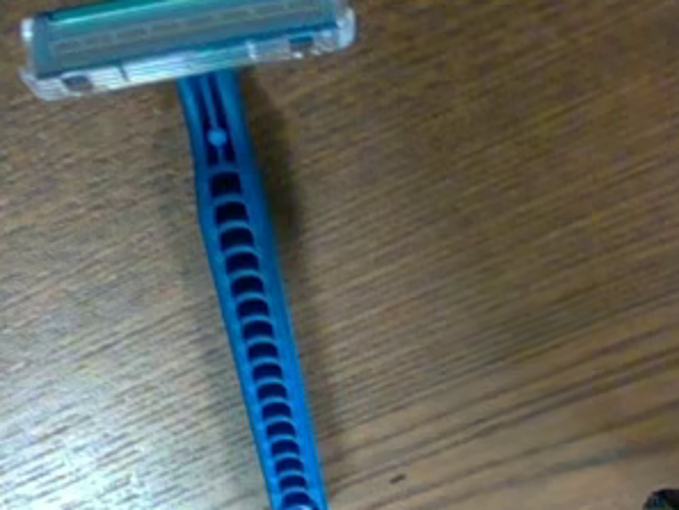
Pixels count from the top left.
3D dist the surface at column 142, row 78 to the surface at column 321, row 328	2.3 inches
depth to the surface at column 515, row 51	4.6 inches
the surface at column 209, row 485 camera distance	6.1 inches
